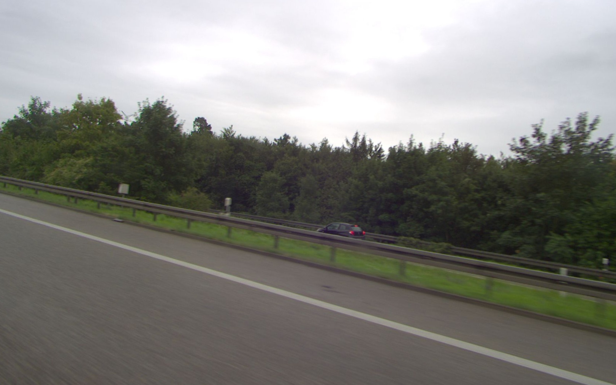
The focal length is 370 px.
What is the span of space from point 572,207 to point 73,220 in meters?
26.4

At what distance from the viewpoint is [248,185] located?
63.2m

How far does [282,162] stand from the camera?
197 ft

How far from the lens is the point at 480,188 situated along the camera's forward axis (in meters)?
29.6

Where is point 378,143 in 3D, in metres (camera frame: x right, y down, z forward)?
(10.49, -6.98, 55.65)

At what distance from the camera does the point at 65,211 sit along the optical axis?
15.4 m

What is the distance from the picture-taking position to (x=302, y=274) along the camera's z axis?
8141 millimetres

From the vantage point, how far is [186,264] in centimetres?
764

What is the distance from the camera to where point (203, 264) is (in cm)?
791

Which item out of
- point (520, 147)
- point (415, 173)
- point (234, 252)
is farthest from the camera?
point (415, 173)

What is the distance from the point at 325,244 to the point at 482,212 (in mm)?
29065

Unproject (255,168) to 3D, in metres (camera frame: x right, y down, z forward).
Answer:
(-8.90, -3.95, 64.22)

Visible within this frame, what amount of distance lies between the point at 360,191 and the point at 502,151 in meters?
19.0

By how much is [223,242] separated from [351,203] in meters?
28.6

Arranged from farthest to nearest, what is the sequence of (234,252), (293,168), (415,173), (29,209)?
(293,168)
(415,173)
(29,209)
(234,252)

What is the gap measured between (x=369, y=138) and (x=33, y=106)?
41.0 m

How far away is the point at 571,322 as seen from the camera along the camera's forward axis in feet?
21.4

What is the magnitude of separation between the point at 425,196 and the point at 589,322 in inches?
994

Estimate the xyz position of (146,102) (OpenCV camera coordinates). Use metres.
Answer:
(-11.29, -6.06, 26.83)

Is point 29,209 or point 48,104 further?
point 48,104

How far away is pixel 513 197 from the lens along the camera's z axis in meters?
28.1

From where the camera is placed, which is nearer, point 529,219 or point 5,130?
point 529,219

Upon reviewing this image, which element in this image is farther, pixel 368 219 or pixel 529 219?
pixel 368 219
